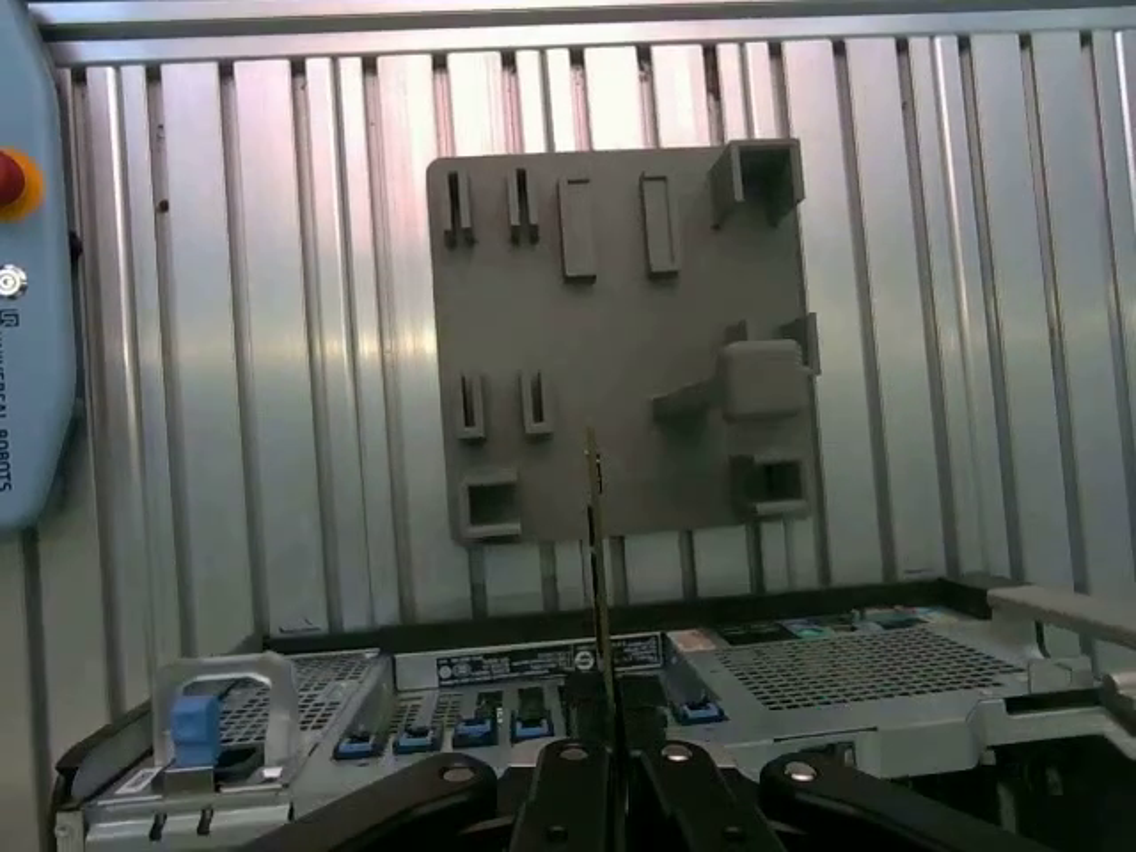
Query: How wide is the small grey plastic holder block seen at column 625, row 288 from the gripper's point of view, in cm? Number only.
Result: 20.0
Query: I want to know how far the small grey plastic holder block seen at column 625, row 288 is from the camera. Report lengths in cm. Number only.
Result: 39.6
